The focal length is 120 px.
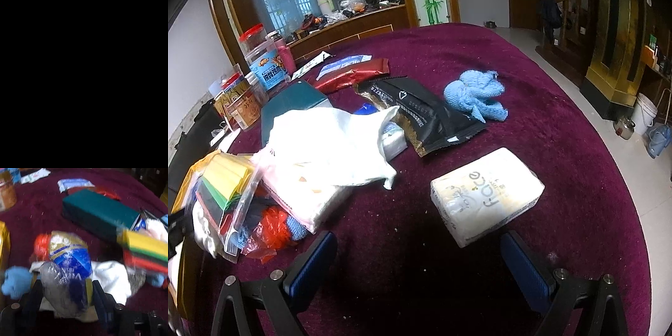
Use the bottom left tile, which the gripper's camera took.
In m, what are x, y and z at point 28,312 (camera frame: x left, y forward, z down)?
(0.037, 0.069, 0.042)

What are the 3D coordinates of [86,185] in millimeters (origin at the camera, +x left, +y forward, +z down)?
(-14, 366, -221)

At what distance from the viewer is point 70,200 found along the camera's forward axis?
0.224 metres

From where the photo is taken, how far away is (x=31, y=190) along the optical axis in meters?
0.348

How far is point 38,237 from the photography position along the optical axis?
179 millimetres

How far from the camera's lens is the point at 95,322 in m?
0.144

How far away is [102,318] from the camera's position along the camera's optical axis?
0.258ft

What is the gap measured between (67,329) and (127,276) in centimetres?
10.1

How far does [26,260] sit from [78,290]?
4.87 inches

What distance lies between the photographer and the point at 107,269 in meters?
0.137

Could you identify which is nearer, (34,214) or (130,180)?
(34,214)

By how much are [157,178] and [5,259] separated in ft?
11.418

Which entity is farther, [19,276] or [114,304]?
[19,276]

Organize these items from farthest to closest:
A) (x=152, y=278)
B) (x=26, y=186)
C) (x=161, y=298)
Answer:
(x=26, y=186) → (x=161, y=298) → (x=152, y=278)

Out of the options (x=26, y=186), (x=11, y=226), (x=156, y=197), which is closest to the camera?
(x=11, y=226)

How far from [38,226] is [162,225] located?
9.89 inches

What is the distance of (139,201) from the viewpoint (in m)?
0.383

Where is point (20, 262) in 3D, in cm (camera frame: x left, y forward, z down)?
(10.6, 18.4, 1.8)

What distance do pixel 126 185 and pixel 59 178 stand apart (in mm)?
294

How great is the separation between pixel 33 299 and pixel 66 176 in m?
0.517

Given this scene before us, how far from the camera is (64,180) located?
0.383 m

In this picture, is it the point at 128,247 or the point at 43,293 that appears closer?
the point at 43,293

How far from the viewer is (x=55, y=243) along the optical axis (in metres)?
0.119
